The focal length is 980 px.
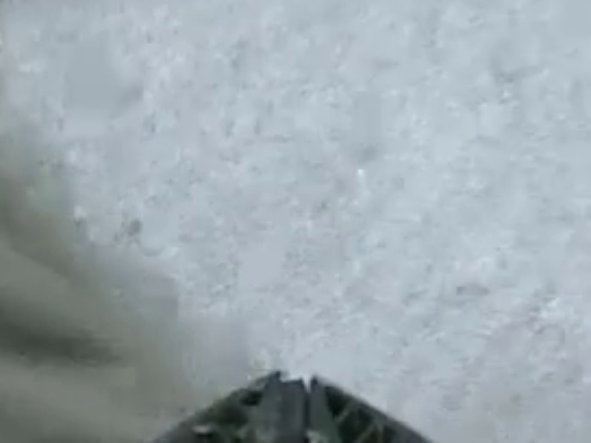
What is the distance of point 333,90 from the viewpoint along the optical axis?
20.9 cm

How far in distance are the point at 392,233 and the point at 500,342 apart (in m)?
0.037

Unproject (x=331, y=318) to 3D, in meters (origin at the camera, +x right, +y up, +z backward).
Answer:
(0.008, -0.021, -0.212)

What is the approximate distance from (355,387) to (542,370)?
0.148 feet

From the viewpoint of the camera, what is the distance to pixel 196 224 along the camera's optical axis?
0.673ft

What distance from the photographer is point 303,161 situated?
0.209 m

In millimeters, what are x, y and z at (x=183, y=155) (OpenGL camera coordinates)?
(-23, 13, -203)

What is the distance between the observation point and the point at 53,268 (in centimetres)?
19.3

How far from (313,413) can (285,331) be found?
0.083 meters

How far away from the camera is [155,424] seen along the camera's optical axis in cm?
19.7

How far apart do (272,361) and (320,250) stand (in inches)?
1.02

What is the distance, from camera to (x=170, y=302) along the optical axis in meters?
0.205

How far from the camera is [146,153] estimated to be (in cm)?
20.2

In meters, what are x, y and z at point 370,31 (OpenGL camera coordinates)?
(0.016, 0.040, -0.210)

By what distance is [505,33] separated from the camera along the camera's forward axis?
0.709 feet

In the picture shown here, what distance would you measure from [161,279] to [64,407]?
0.104ft

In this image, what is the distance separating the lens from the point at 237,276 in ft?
0.681

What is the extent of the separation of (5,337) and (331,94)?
3.18 inches
